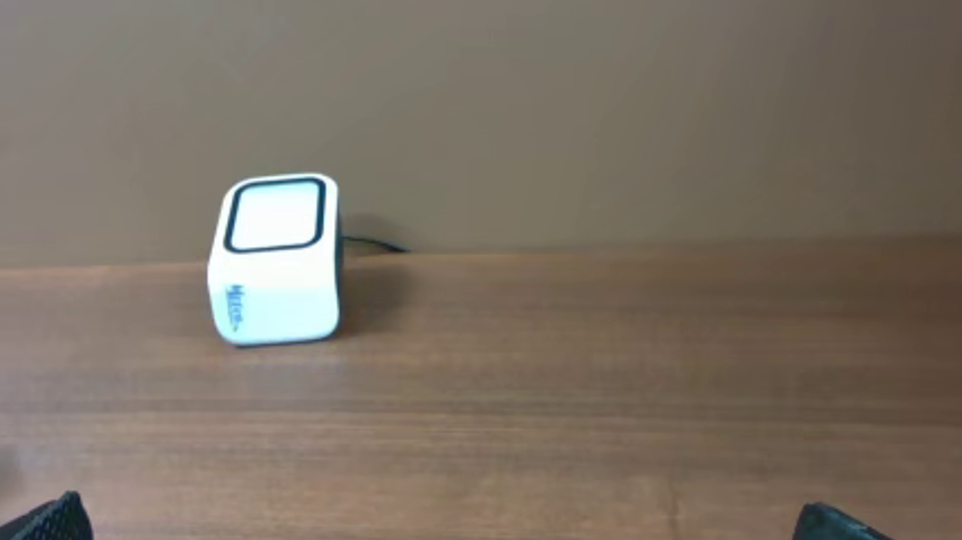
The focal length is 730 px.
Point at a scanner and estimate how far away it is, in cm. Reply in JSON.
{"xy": [280, 262], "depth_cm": 50.3}
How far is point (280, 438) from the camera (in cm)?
42.1
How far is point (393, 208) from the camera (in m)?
0.630
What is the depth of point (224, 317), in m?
0.509
